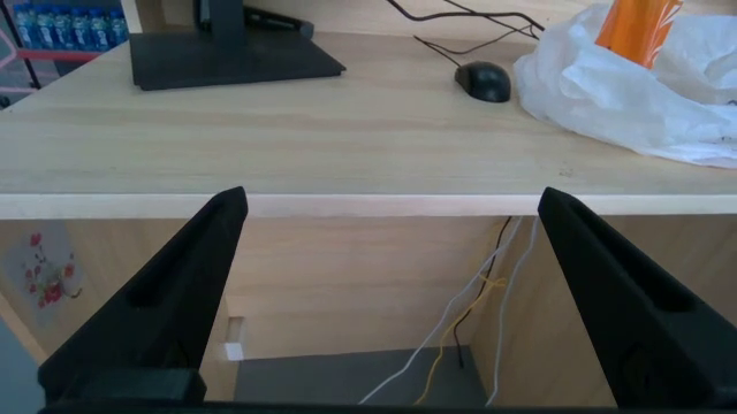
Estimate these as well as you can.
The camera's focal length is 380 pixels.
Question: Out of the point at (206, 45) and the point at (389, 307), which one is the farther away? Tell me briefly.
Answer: the point at (389, 307)

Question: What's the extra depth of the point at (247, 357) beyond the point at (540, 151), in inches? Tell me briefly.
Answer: 32.9in more distance.

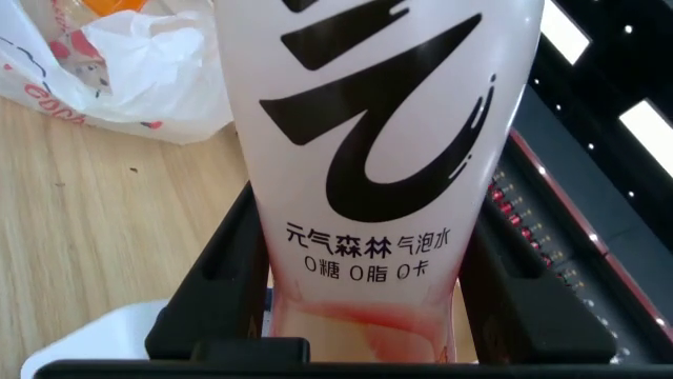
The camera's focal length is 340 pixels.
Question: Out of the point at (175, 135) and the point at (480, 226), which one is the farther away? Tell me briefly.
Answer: the point at (175, 135)

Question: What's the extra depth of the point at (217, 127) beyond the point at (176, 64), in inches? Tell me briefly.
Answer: 2.9in more distance.

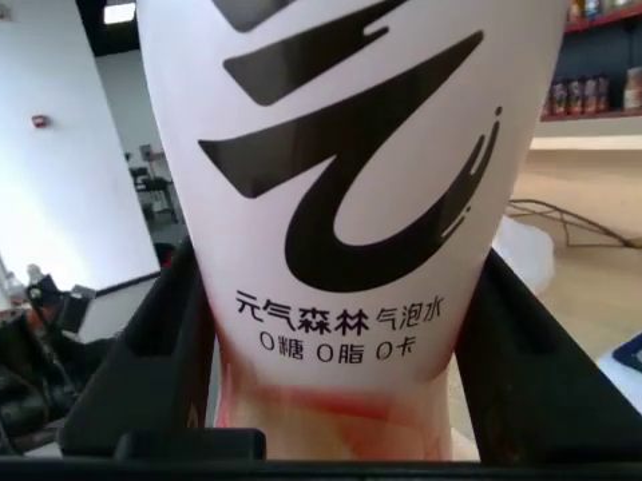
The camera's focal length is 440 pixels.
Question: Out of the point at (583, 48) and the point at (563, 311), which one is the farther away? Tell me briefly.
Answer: the point at (583, 48)

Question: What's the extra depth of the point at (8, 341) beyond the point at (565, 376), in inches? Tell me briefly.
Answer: 14.4in more distance.

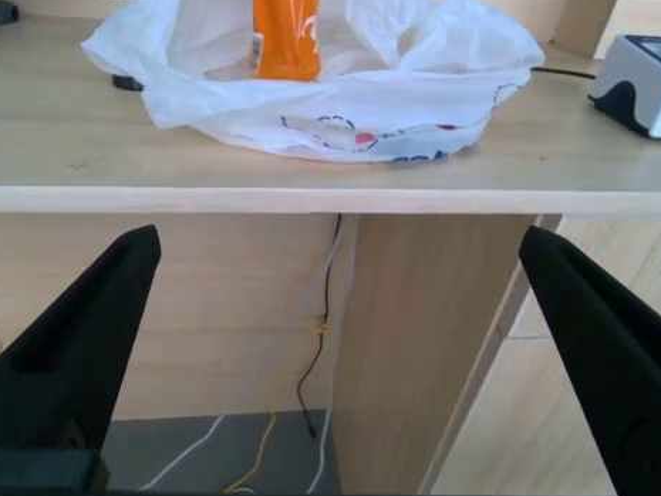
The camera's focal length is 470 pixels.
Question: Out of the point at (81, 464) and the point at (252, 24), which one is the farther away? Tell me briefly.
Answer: the point at (252, 24)

